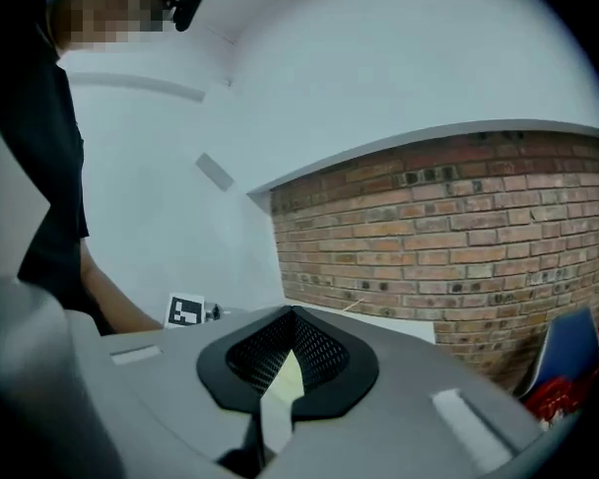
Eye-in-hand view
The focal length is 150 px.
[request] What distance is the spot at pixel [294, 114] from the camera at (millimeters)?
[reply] 513 millimeters
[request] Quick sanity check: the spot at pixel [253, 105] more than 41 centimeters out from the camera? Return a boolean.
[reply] True
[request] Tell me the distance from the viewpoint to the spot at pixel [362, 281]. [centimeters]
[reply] 61.9 centimeters
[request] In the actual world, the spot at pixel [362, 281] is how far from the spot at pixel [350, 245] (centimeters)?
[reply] 16.6 centimeters
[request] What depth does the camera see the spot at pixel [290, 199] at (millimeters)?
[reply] 793 millimeters
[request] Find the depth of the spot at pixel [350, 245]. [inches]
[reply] 25.0 inches
